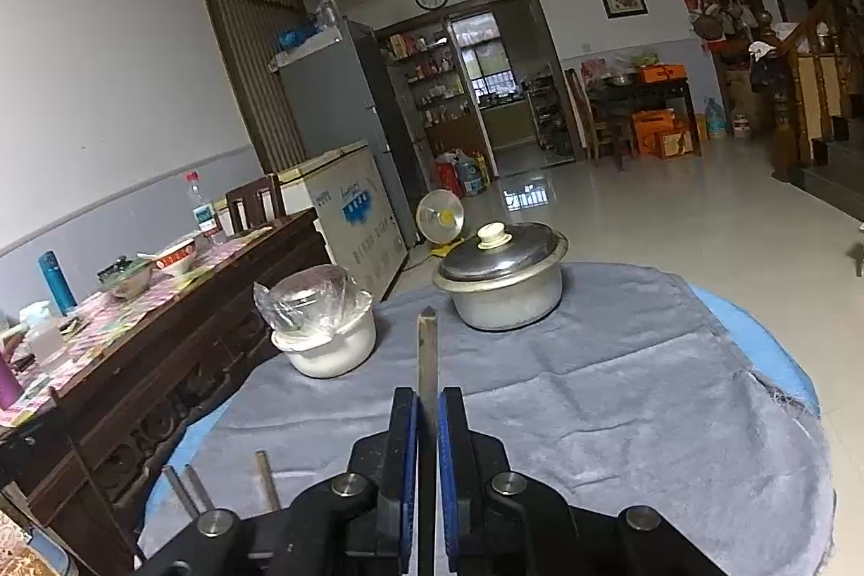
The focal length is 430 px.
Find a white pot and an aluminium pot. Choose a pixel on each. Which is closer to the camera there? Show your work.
White pot: at (329, 360), depth ≈ 66.9 cm
Aluminium pot: at (502, 280), depth ≈ 60.6 cm
Depths: 60.6 < 66.9
Answer: aluminium pot
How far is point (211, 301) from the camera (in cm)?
75.8
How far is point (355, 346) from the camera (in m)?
0.684
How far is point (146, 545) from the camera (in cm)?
40.5
